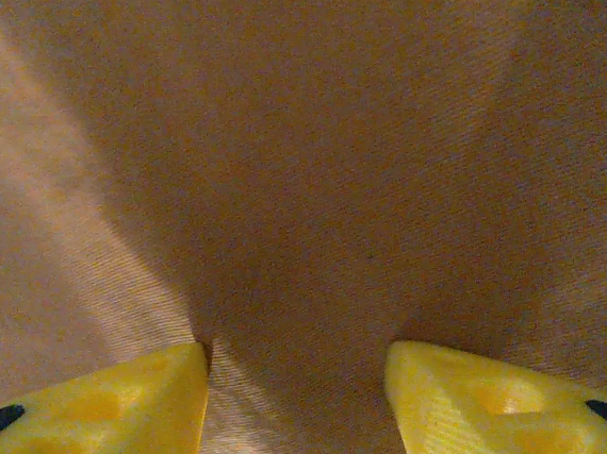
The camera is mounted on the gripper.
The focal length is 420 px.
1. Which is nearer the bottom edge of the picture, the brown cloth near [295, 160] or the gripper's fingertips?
the gripper's fingertips
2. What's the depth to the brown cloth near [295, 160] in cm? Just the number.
8.1
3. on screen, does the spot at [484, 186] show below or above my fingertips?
above
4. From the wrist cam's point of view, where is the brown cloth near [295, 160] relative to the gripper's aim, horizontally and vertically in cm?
left by 0.2, up by 4.5
